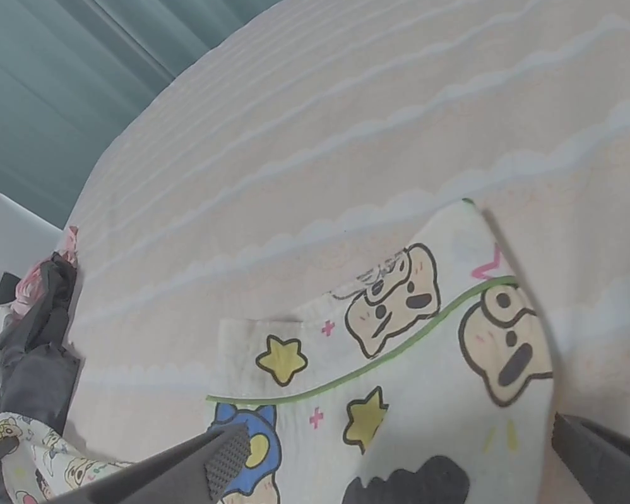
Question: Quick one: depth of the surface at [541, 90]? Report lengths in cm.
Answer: 13.6 cm

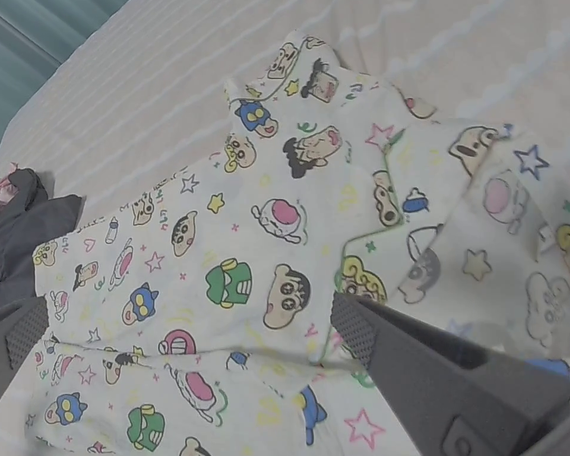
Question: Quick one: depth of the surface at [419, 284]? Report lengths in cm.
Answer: 23.7 cm

